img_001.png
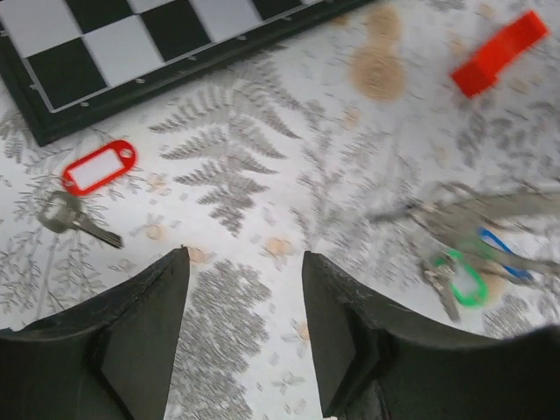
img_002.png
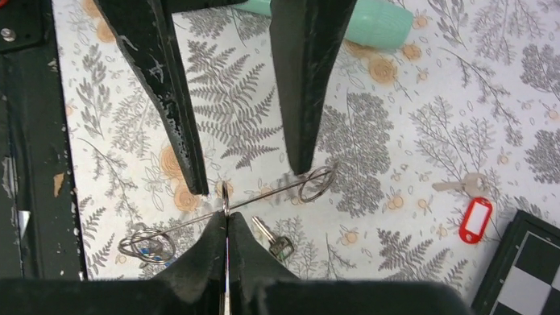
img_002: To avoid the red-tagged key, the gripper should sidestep left.
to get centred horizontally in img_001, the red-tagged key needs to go right.
